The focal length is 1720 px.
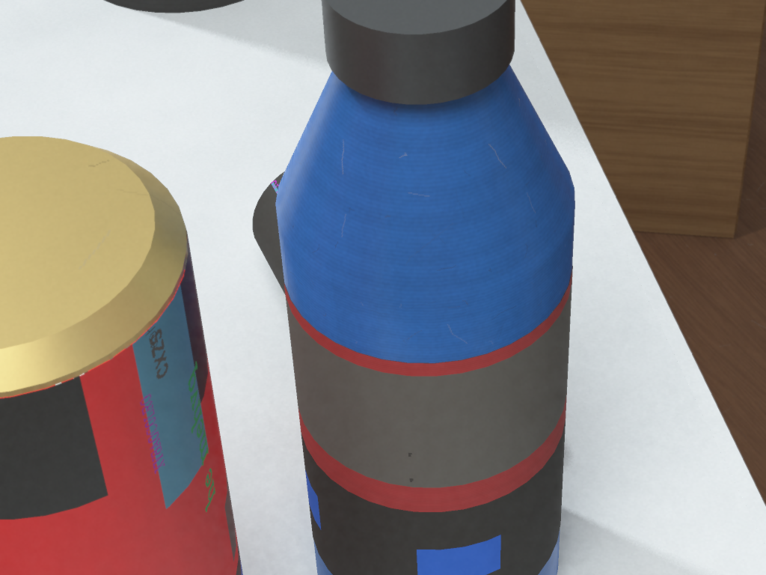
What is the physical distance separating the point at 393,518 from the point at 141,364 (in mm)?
93

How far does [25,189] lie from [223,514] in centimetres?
6.4

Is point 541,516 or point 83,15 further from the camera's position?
point 83,15

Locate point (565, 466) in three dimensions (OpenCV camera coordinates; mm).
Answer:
(40, 40, 381)

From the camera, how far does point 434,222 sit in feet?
0.891

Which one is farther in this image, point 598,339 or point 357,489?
point 598,339

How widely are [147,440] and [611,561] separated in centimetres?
14.7

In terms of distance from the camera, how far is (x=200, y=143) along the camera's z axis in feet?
1.537

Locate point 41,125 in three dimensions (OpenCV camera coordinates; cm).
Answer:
(-9.5, -4.5, 47.7)

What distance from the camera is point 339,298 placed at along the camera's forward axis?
0.282 metres

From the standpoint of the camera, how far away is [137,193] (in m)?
0.248

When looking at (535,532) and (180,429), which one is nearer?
(180,429)

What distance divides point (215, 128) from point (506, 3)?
0.224 metres

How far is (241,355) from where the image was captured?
0.410 m

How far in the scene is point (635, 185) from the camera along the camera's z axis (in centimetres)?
219.7

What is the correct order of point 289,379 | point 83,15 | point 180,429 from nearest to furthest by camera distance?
point 180,429 < point 289,379 < point 83,15

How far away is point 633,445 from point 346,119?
143 mm

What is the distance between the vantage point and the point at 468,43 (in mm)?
256

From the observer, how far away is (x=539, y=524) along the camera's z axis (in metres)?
0.331

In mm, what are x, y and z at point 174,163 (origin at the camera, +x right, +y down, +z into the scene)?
(-56, -33, 463)

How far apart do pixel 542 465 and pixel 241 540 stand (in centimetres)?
8.2

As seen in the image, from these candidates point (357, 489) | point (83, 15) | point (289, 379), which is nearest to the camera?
point (357, 489)

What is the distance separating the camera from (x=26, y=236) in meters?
0.242
